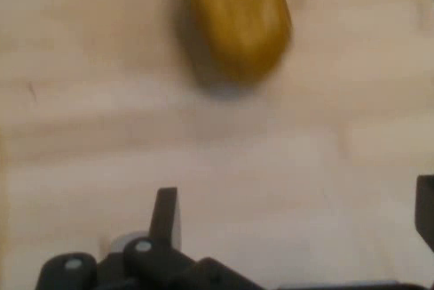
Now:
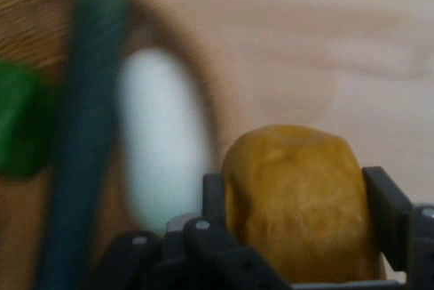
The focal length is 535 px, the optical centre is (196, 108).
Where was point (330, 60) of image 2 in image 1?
out of view
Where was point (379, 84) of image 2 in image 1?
out of view
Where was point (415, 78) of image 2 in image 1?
out of view
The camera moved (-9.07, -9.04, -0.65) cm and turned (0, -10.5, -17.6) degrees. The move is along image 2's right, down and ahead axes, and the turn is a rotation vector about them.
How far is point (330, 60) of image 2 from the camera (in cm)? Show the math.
Match in image 1: out of view, so can't triangulate
Depth ≈ 37.2 cm
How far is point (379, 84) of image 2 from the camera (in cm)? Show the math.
Match in image 1: out of view, so can't triangulate
Depth ≈ 36.3 cm
